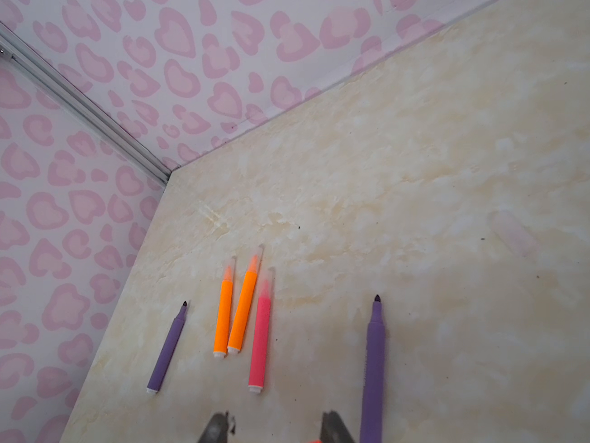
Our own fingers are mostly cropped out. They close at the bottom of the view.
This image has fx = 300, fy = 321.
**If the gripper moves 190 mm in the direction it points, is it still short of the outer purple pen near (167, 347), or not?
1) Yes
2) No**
1) Yes

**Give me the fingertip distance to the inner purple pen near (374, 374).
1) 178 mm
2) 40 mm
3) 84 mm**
1) 178 mm

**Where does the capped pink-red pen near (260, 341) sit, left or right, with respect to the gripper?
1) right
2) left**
2) left

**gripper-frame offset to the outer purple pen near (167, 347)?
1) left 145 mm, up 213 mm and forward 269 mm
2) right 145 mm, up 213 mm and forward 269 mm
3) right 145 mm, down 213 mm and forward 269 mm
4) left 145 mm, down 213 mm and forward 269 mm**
4) left 145 mm, down 213 mm and forward 269 mm

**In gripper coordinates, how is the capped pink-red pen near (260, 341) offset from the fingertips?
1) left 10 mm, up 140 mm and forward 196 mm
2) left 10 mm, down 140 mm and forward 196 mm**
2) left 10 mm, down 140 mm and forward 196 mm

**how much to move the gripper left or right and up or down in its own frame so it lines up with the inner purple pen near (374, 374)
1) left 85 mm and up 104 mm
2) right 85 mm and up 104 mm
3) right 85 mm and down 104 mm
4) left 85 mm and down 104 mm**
3) right 85 mm and down 104 mm

